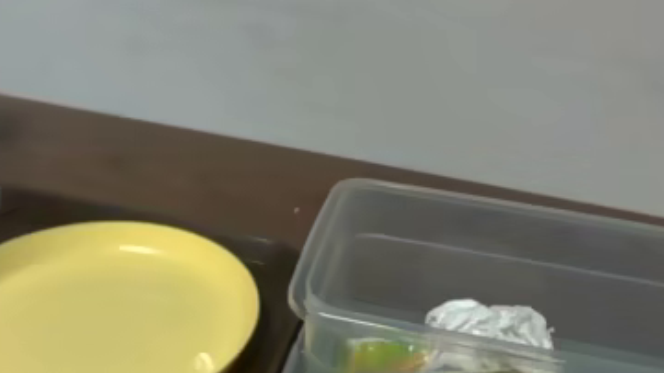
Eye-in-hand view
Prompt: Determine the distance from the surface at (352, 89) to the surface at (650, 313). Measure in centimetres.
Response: 35.7 centimetres

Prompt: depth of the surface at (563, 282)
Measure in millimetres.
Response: 342 millimetres

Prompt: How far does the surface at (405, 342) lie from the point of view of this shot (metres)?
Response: 0.267 metres

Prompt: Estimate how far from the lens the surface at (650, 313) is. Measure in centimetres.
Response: 34.0 centimetres

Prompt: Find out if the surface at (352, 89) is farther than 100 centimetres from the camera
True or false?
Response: False

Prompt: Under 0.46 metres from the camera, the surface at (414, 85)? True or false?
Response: False

